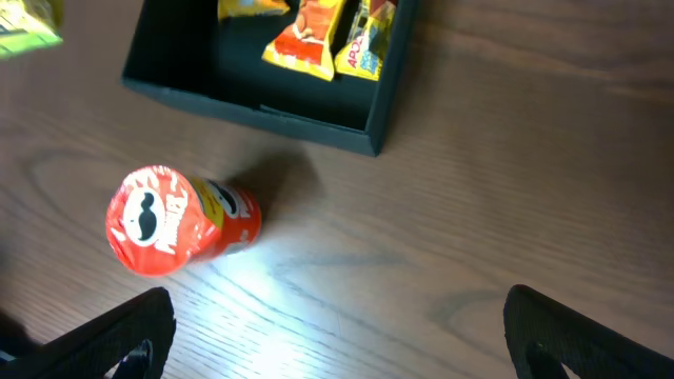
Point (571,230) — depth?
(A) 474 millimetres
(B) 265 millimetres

B

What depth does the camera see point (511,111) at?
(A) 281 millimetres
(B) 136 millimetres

A

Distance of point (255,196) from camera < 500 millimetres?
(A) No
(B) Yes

B

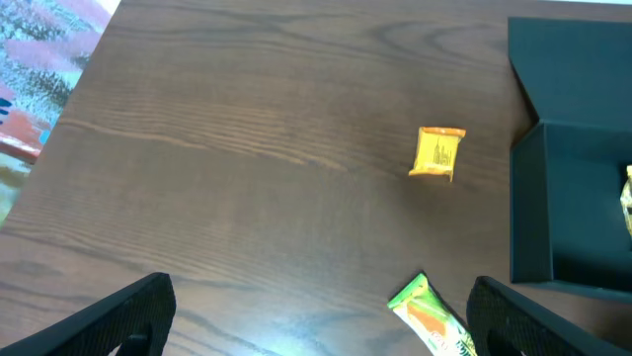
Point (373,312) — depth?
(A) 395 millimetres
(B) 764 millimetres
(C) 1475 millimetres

A

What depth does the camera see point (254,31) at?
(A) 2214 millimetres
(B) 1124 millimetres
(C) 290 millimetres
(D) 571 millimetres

D

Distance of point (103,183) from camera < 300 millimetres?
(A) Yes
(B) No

B

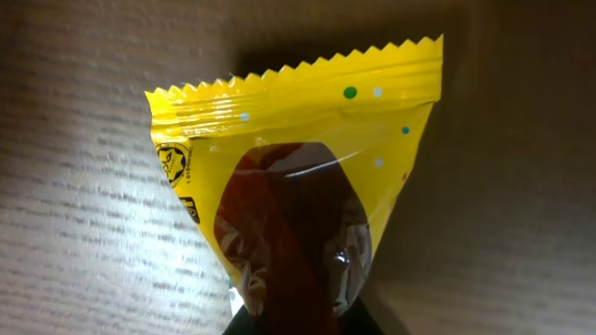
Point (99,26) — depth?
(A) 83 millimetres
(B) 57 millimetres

A

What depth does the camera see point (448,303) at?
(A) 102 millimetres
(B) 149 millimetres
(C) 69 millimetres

A

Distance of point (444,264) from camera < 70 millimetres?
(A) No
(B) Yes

A

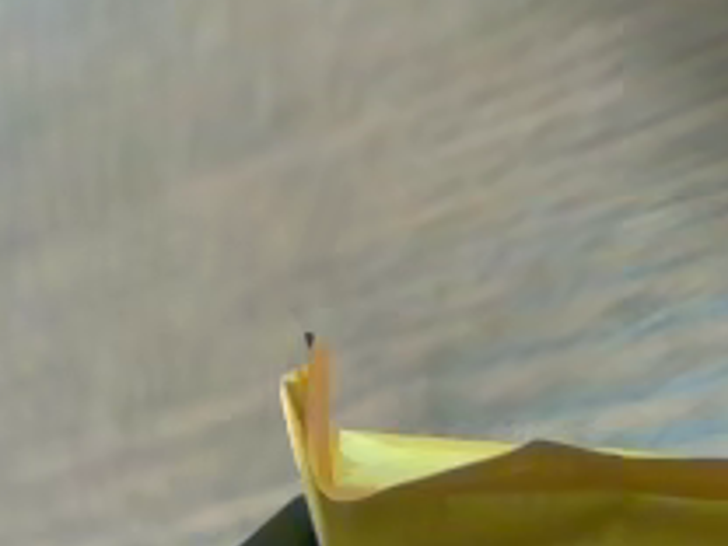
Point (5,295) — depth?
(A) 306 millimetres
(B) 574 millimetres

A

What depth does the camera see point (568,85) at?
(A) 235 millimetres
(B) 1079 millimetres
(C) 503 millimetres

A

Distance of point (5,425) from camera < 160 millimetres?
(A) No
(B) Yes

A

